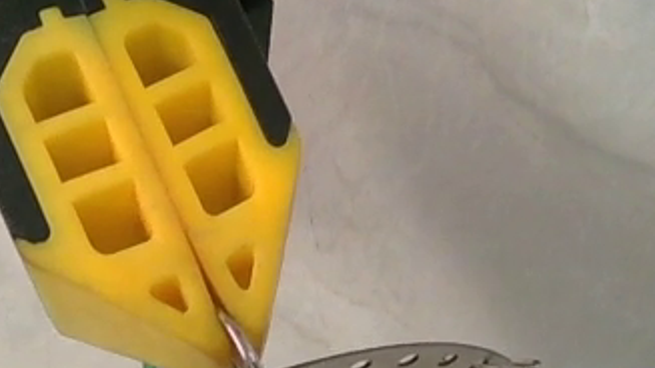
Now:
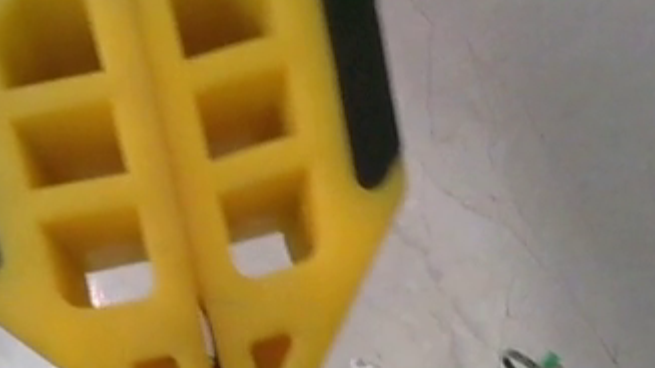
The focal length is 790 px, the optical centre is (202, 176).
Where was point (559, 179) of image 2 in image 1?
[424, 267]
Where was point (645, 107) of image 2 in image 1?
[481, 200]
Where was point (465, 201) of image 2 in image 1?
[352, 296]
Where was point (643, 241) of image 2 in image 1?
[497, 307]
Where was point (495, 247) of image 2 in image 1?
[381, 331]
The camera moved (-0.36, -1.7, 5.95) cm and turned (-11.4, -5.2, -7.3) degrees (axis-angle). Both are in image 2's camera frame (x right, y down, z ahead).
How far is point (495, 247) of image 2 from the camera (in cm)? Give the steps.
Same point in image 1: (381, 331)
Lens distortion: small
Without the rotation = (381, 331) rotated by (11.4, 5.2, 7.3) degrees = (442, 200)
Shift in x = 442 - 495 = -53 px
Pixels from centre = 442 - 202 = 240 px
Depth = (focal length * move right - pixels from centre * move ahead) / shift = (790 * (-0.36) - 240 * 5.95) / (-53) = (-284.4 - 1428) / (-53) = -1712.4 / (-53) = 32.3 cm
